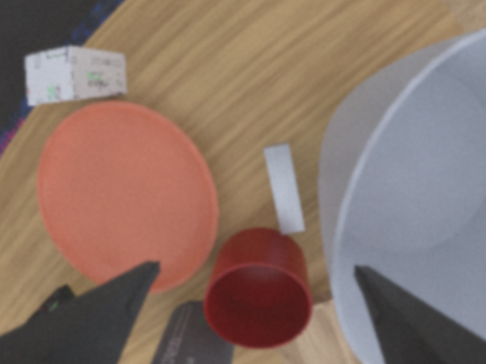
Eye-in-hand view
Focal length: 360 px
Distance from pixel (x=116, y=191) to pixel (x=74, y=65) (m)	0.13
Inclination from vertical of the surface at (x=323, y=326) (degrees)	90
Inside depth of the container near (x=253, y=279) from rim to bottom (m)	0.06
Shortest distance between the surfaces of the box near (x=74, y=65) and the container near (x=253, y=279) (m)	0.15
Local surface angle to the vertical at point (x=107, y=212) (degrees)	90
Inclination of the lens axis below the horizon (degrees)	74
